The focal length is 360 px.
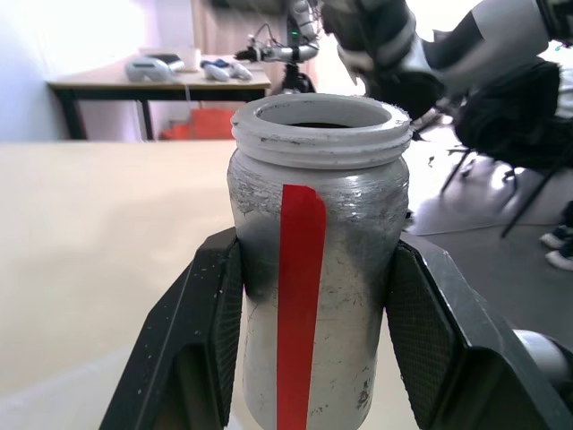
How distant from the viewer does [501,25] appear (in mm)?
309

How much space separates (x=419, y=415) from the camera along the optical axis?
0.071 m

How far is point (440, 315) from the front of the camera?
61mm

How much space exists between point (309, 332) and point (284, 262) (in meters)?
0.019

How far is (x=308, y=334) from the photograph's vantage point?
0.269ft

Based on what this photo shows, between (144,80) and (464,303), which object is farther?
(144,80)

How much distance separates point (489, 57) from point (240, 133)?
1.126ft

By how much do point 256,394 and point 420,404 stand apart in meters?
0.046

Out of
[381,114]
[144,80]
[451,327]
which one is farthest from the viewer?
[144,80]

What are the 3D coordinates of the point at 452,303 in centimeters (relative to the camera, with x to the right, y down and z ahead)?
(2.9, 1.5, 6.2)

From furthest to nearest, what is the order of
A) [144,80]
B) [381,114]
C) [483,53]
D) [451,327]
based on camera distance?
[144,80]
[483,53]
[381,114]
[451,327]

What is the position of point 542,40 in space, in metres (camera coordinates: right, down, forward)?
(0.225, -0.154, 0.307)

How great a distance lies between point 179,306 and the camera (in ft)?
0.214

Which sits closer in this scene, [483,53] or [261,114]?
[261,114]

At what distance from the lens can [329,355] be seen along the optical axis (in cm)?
8.5

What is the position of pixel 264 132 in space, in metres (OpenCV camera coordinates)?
(-0.004, -0.016, 0.068)

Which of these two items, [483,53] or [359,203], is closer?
[359,203]

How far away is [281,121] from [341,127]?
1.6 cm

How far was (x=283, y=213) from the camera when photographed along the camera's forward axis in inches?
2.80

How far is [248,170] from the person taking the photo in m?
0.074

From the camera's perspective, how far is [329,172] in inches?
2.70
